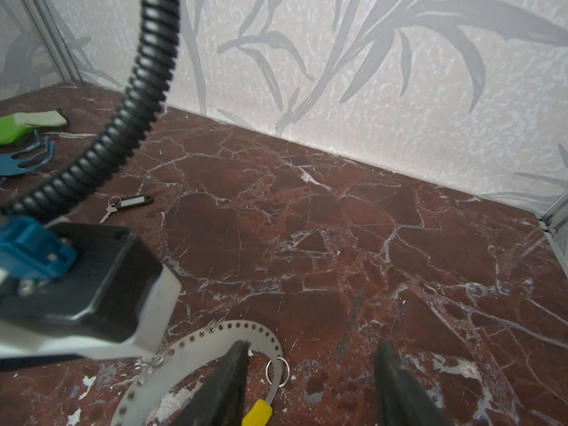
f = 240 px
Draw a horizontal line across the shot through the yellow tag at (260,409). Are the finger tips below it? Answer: no
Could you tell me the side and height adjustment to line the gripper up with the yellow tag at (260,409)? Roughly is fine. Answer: left 4 centimeters, down 15 centimeters
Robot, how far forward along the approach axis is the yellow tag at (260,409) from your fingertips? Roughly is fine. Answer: 6 centimeters
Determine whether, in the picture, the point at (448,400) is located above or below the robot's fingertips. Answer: below
